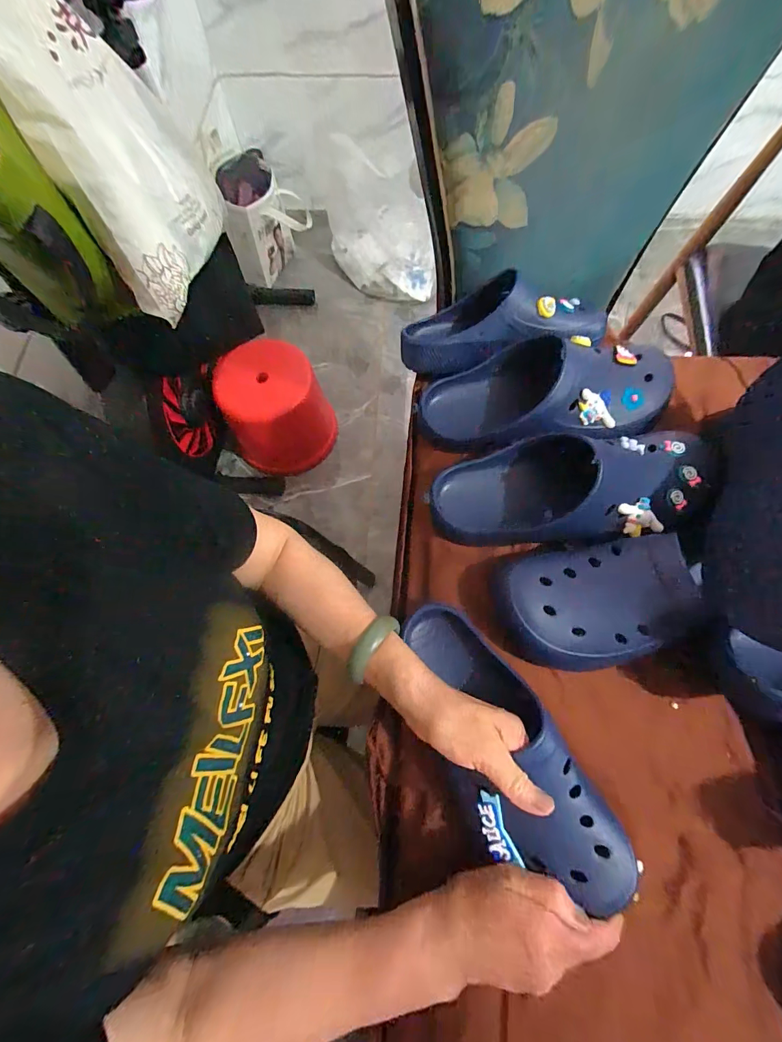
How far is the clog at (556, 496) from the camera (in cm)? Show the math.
Opposite edges: (430, 496), (715, 481)
Actual span: about 30.6 cm
Span in the image = sqrt((715 - 430)^2 + (496 - 481)^2) = 285 px
Focal length: about 390 px
Distance = focal length * actual span / span in the image = 390 * 30.6 / 285 = 41.9 cm
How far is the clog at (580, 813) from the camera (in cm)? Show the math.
Opposite edges: (410, 616), (607, 919)
Actual span: about 31.1 cm
Span in the image = sqrt((607 - 410)^2 + (919 - 616)^2) = 361 px
Distance = focal length * actual span / span in the image = 390 * 31.1 / 361 = 33.6 cm
